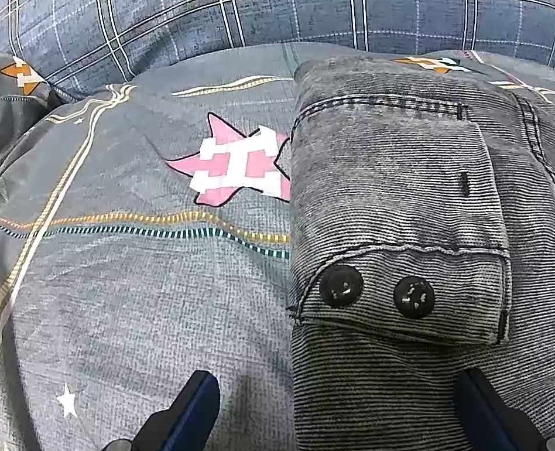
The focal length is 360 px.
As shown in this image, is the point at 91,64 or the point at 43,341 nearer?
the point at 43,341

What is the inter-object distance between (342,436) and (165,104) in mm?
306

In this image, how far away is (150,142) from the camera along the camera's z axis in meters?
0.265

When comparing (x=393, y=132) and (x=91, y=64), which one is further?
(x=91, y=64)

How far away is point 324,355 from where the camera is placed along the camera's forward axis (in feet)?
0.342

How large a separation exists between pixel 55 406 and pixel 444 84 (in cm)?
26.8

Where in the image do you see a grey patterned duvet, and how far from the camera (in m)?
[130,288], 0.176 m

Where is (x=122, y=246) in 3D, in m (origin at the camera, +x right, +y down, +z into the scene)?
(-0.091, 0.010, 0.196)

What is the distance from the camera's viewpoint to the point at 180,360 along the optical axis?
0.148 m

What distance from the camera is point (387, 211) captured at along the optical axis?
0.125 metres

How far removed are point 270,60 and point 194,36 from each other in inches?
4.80

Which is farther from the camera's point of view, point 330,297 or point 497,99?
point 497,99

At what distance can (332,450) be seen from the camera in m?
0.088

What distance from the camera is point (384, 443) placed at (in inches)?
3.27

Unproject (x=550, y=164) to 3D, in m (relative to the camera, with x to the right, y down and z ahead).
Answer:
(0.135, -0.037, 0.143)

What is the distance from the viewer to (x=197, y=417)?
0.296ft

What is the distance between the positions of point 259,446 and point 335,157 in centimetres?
12.2

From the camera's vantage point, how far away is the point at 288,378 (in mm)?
137
